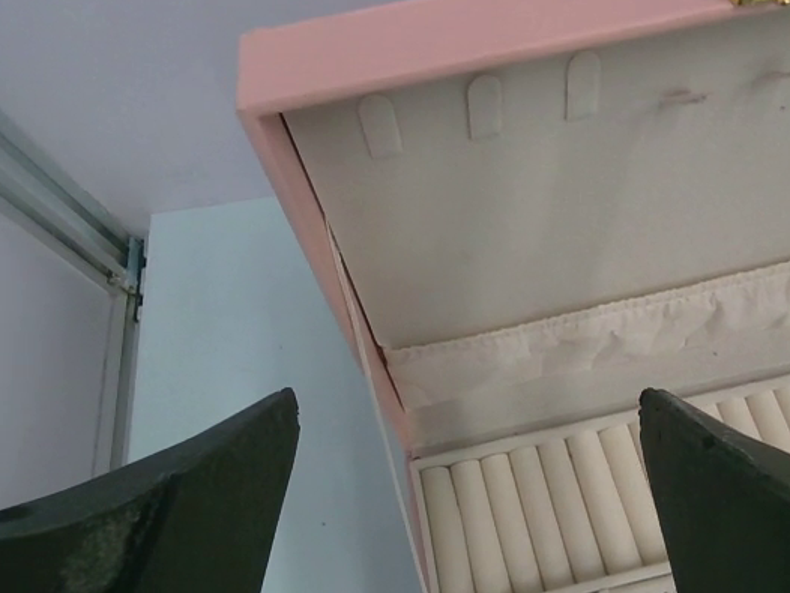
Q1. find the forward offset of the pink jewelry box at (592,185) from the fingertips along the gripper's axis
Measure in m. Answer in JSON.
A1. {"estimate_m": 0.059}

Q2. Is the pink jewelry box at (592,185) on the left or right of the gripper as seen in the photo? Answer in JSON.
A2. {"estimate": "right"}

